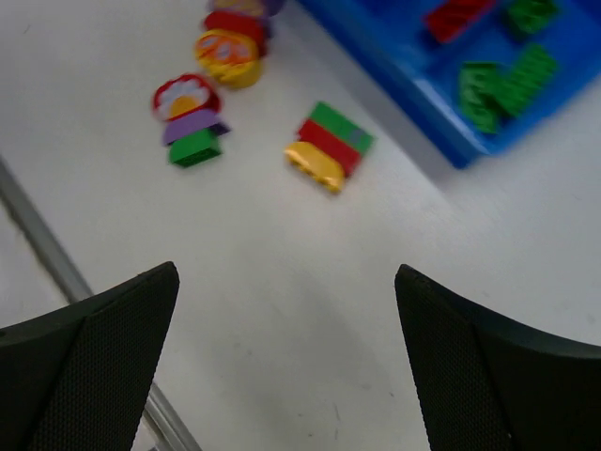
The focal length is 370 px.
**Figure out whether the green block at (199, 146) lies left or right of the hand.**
left

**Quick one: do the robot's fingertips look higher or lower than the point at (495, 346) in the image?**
higher

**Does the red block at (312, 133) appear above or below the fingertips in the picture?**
above

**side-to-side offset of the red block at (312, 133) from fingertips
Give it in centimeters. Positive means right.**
+1.5

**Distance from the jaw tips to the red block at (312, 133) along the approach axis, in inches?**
7.9

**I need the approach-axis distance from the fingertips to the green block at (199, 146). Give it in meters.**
0.208

